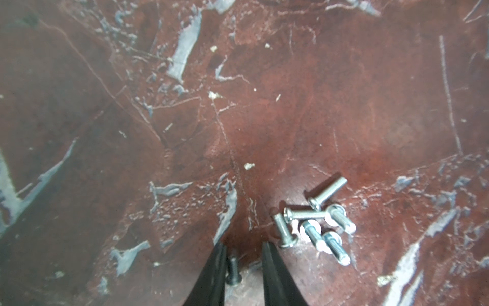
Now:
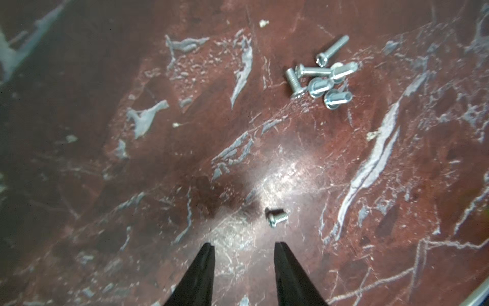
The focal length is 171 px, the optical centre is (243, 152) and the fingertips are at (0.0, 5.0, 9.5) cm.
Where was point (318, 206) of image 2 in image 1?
out of view
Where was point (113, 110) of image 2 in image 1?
[98, 249]
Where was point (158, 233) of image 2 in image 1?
out of view
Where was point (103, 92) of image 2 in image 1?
[90, 232]
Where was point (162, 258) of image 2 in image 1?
out of view
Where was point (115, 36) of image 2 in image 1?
[103, 183]
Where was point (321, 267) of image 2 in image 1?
out of view
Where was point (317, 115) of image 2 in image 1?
[312, 257]
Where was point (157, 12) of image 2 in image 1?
[142, 160]
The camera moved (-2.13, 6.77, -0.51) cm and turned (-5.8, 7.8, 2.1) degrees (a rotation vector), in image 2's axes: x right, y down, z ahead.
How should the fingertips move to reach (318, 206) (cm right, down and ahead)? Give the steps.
In image 1: out of view, so can't triangulate
Depth by eye ≈ 12.5 cm
Right of the camera ≈ 5.5 cm
Down from the camera ≈ 3.7 cm
Offset = (right, down, depth) - fingertips = (5.5, 3.7, 12.5) - (0.0, 5.0, 9.5) = (5.5, -1.3, 3.0) cm
Would closing now pinch that exact spot? no
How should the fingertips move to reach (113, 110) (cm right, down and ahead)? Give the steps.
In image 1: (98, 249)
Lens distortion: small
With the camera's turn undone = (98, 249) rotated by (5.8, -7.8, -2.1) degrees = (67, 244)
Disparity in y = 244 - 110 = 134 px
Pixels from centre = 244 - 152 = 92 px
Depth = (focal length · move down - pixels from centre · move ahead) / disparity = (171 · 6.77 - 92 · (-0.51)) / 134 = (1157.67 - (-46.92)) / 134 = 1204.59 / 134 = 9.0 cm
Right of the camera = (x - centre x) · depth / focal length = (113 - 243) · 9.0 / 171 = -6.8 cm
Down from the camera = (y - centre y) · depth / focal length = (110 - 152) · 9.0 / 171 = -2.2 cm
Offset = (right, down, depth) - fingertips = (-6.8, -2.2, 9.0) - (0.0, 5.0, 9.5) = (-6.8, -7.2, -0.5) cm
Would closing now pinch that exact spot? no
